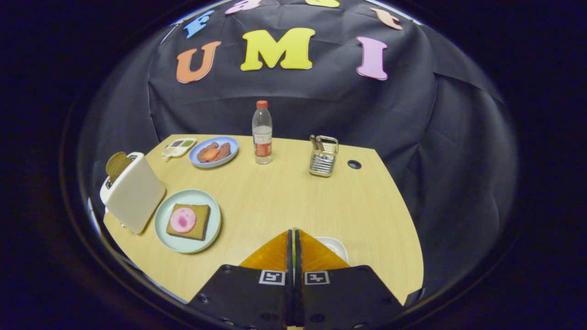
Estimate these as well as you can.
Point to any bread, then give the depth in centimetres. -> x=201, y=222, 26.0 centimeters
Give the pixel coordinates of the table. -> x=293, y=201
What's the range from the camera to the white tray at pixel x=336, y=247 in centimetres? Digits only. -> 25.0
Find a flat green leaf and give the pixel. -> Not in view
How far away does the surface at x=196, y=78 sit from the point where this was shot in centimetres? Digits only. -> 52.3
